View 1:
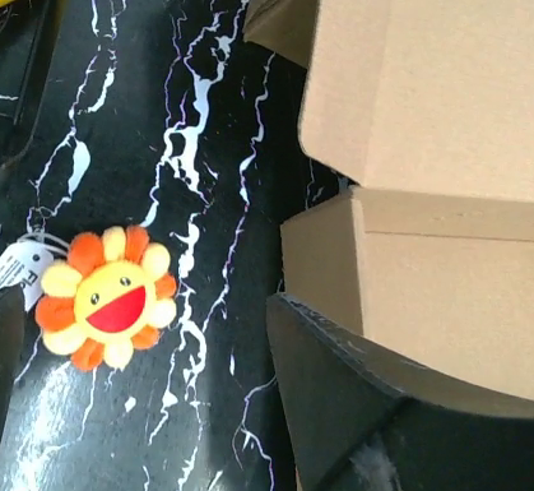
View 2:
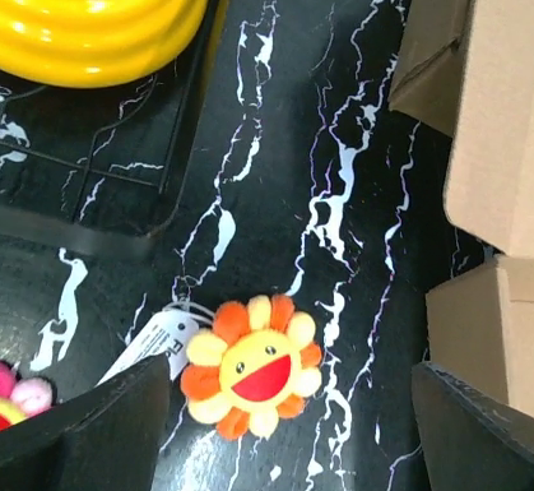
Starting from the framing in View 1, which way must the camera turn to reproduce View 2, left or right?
Left.

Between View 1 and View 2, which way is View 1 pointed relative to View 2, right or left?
Right.

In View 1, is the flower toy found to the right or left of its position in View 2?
Left.

